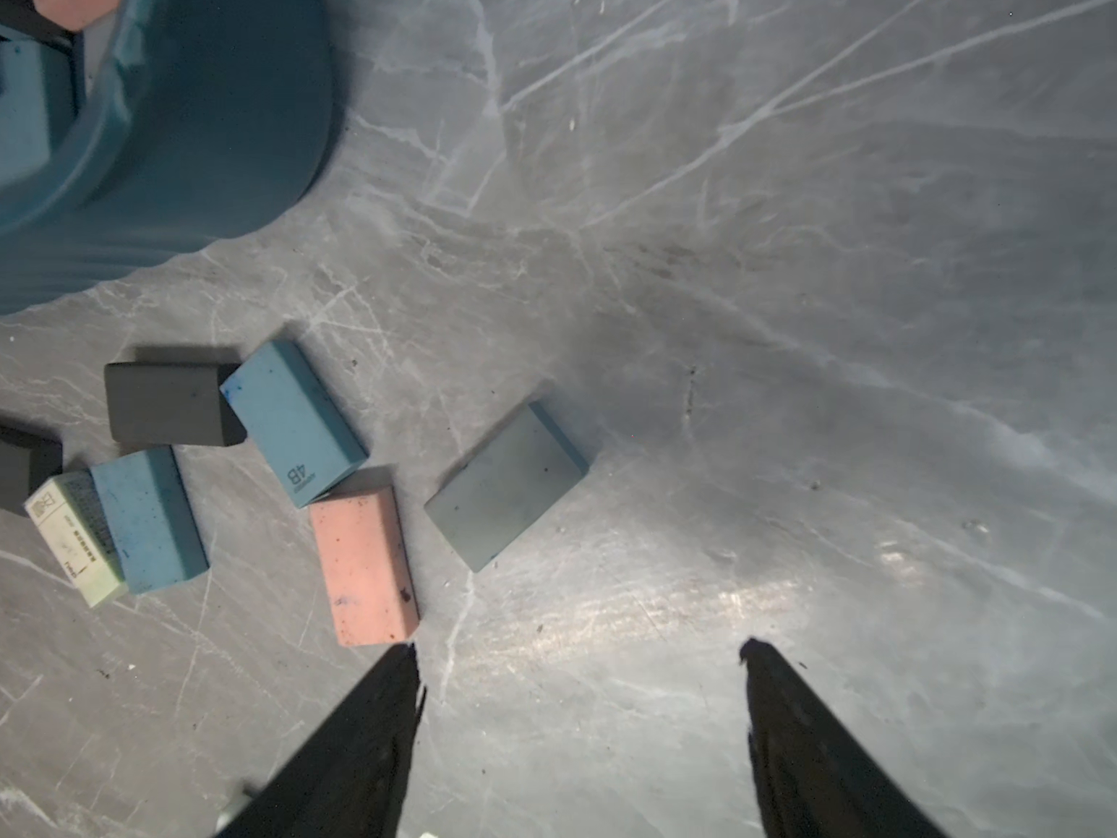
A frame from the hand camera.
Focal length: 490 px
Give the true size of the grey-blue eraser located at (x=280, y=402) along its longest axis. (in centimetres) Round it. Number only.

4

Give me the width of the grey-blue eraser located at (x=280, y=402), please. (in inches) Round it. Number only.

1

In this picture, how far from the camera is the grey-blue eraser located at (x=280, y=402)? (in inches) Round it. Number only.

6

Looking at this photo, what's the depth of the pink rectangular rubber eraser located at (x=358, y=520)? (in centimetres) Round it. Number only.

15

